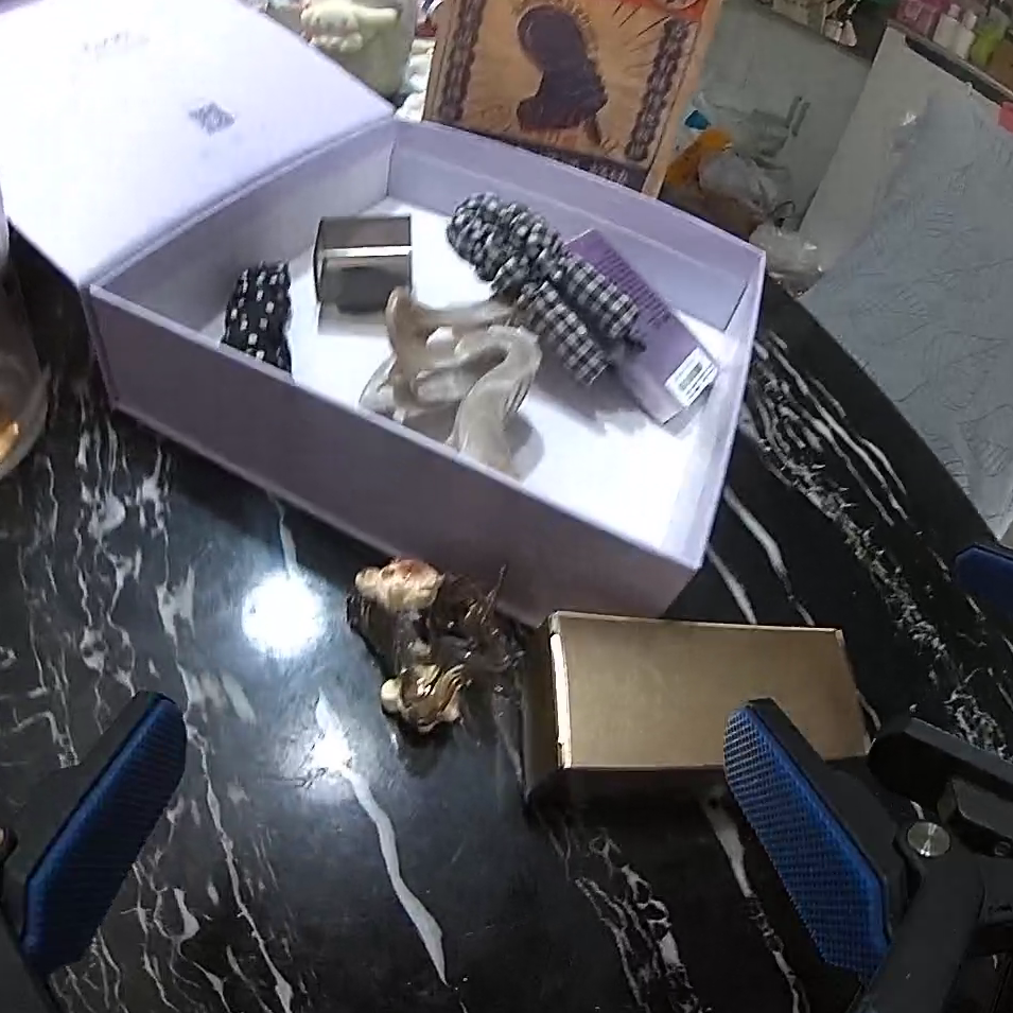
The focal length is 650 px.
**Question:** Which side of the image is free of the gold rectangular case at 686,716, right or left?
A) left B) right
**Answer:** A

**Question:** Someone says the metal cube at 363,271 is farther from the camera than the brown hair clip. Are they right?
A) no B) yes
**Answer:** B

